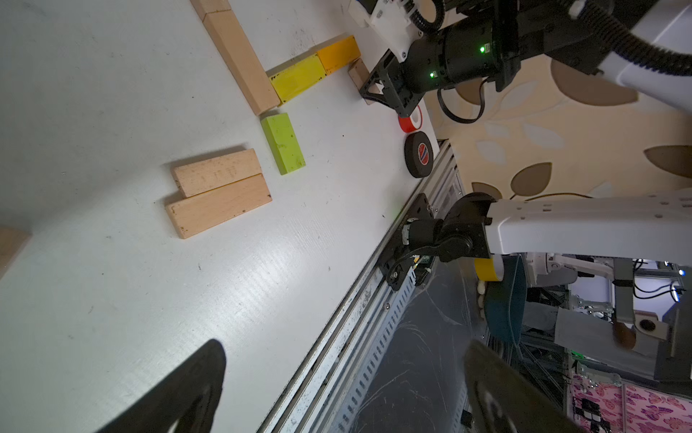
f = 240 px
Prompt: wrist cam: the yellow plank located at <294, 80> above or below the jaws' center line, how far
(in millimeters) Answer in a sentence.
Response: In the eye-in-hand camera, the up/down gap between the gripper's aim and the yellow plank located at <294, 80> is 93 millimeters up.

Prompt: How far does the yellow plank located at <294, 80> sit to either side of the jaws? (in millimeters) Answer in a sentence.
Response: The lateral offset of the yellow plank located at <294, 80> from the gripper fingertips is 60 millimeters left.

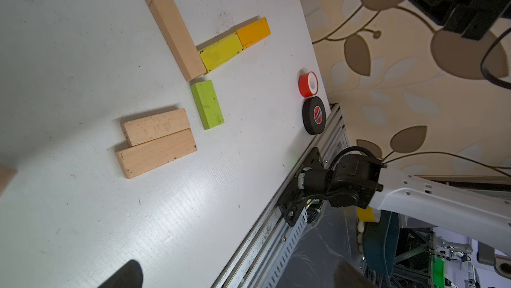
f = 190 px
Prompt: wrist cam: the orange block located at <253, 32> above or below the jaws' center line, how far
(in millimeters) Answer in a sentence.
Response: In the eye-in-hand camera, the up/down gap between the gripper's aim and the orange block located at <253, 32> is 122 millimeters up.

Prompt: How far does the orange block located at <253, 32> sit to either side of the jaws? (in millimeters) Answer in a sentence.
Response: The lateral offset of the orange block located at <253, 32> from the gripper fingertips is 27 millimeters right.

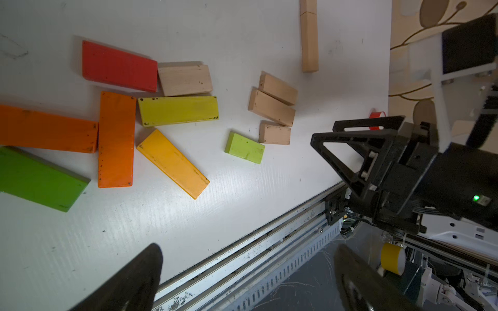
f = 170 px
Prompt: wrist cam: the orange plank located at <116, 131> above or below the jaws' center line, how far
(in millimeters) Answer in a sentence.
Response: In the eye-in-hand camera, the up/down gap between the gripper's aim and the orange plank located at <116, 131> is 30 millimeters up.

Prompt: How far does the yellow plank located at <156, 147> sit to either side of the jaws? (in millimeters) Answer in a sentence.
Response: The lateral offset of the yellow plank located at <156, 147> from the gripper fingertips is 102 millimeters left.

